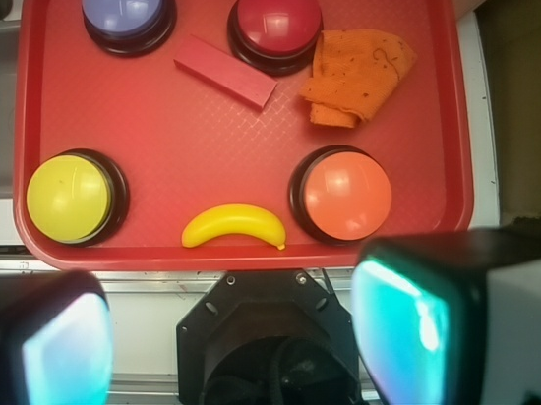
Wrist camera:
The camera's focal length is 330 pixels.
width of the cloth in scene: 78 mm.
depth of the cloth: 284 mm.
